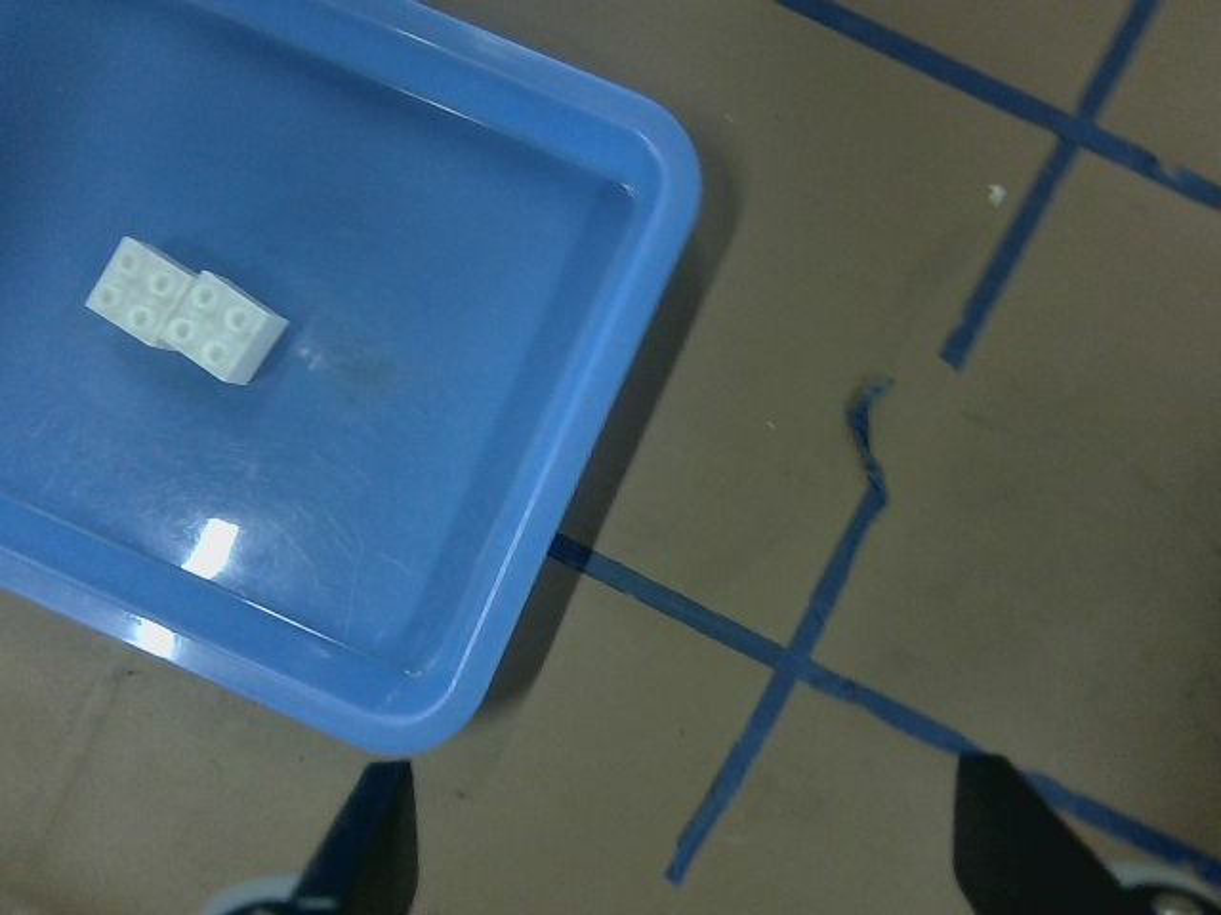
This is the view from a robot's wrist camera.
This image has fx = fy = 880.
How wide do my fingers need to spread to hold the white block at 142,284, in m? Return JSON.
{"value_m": 0.032}

